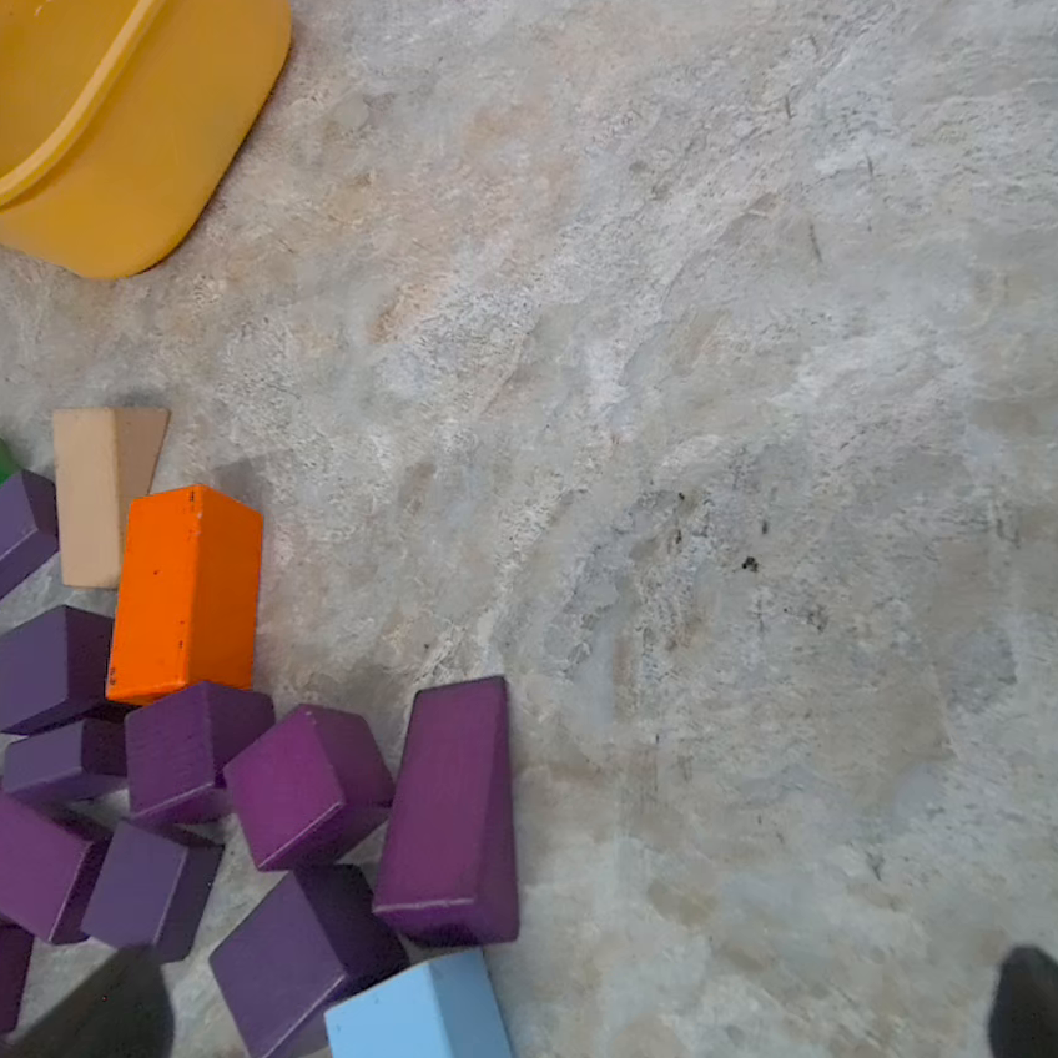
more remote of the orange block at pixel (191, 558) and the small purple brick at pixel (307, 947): The orange block
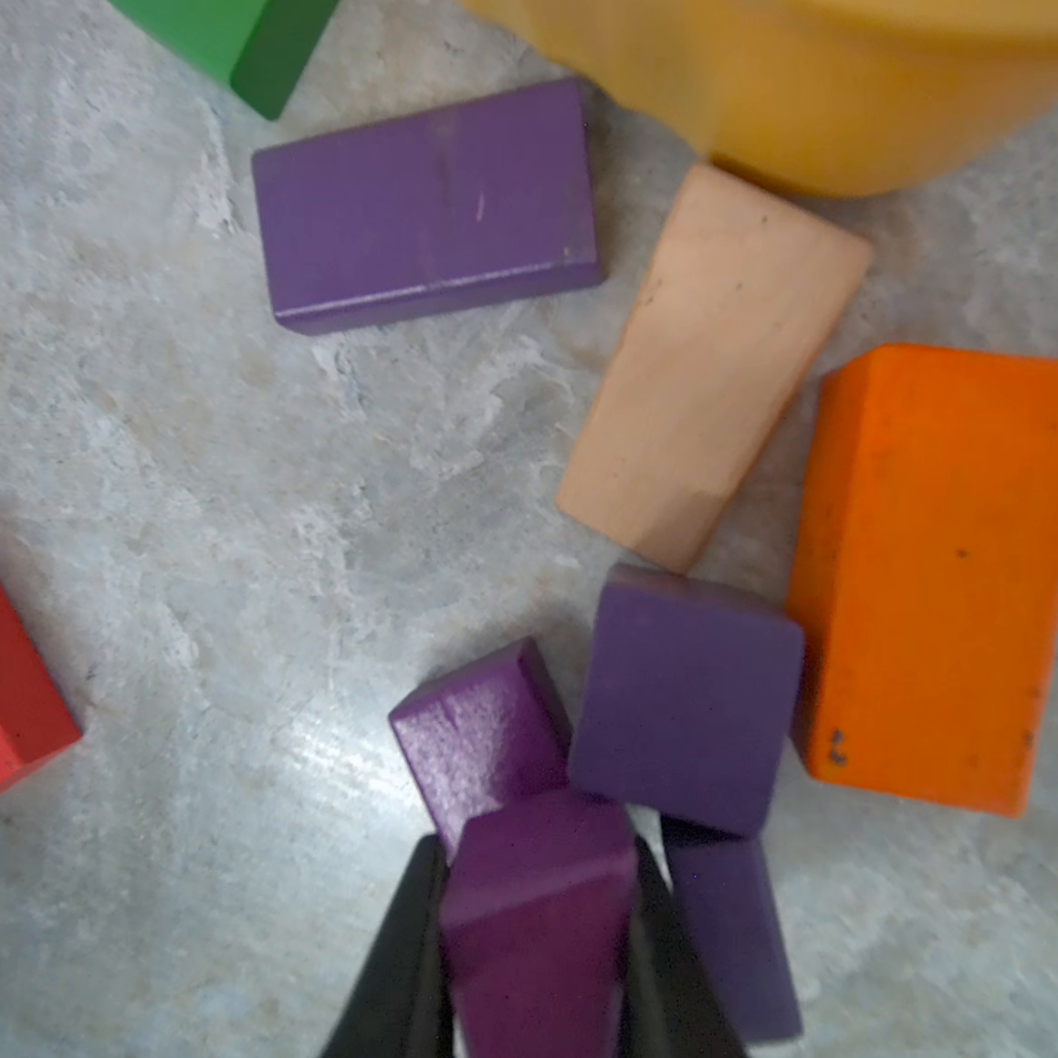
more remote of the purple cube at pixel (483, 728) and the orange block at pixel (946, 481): The purple cube
